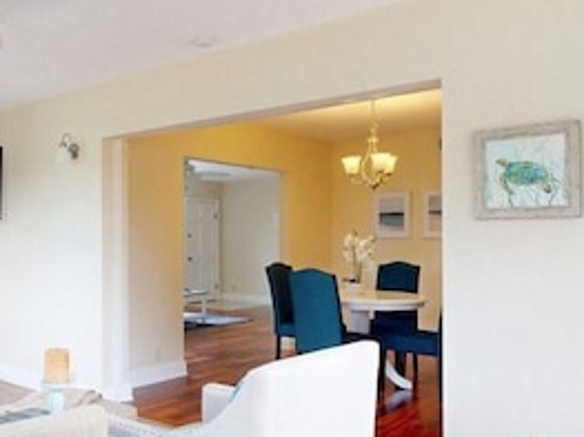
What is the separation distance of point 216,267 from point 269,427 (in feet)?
31.6

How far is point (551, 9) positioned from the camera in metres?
2.96

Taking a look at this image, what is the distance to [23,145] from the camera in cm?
494

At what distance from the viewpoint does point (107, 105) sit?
4397mm

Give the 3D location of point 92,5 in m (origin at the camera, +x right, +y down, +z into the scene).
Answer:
(-0.98, -1.04, 2.95)

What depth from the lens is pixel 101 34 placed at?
3381 millimetres

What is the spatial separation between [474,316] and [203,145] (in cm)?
339

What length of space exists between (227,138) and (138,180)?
1457 millimetres

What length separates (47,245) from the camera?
4.75 metres

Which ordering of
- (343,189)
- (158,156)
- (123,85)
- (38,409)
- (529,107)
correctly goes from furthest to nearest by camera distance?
1. (343,189)
2. (158,156)
3. (123,85)
4. (529,107)
5. (38,409)

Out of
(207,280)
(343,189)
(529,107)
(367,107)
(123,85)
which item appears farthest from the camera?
(207,280)

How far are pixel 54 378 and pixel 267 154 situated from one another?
17.0 ft

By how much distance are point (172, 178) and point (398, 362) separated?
106 inches

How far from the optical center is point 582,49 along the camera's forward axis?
290 cm

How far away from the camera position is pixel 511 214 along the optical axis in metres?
2.99

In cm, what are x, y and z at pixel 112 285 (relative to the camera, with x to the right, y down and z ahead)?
(-133, 49, 445)

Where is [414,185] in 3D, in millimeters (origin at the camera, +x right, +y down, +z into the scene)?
(1328, -382, 7969)

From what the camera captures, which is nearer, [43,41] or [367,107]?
[43,41]

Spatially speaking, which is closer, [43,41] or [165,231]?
[43,41]

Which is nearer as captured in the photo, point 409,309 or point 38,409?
point 38,409

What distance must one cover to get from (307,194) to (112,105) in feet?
12.9

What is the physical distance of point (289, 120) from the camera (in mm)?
6622

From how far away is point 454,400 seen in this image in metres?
3.10
